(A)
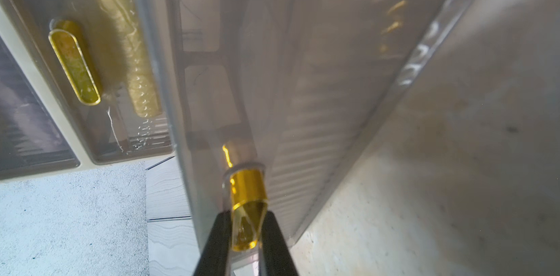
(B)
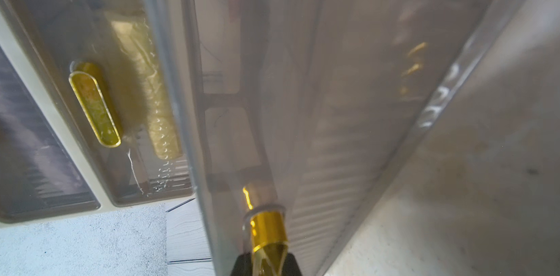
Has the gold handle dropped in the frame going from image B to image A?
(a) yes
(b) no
b
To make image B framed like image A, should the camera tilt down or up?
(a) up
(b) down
b
